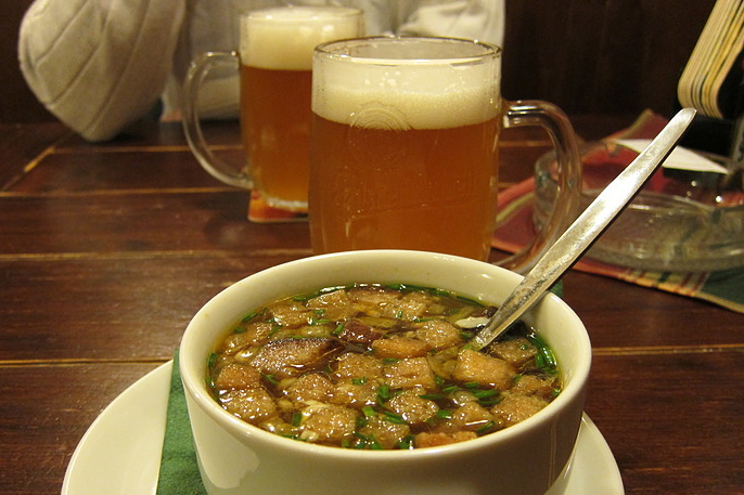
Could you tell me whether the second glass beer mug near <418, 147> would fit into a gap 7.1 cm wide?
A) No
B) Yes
A
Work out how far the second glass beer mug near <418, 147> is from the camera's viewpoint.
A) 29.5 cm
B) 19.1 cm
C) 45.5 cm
C
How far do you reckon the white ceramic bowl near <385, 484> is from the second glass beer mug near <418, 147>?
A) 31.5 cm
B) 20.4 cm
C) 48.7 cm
B
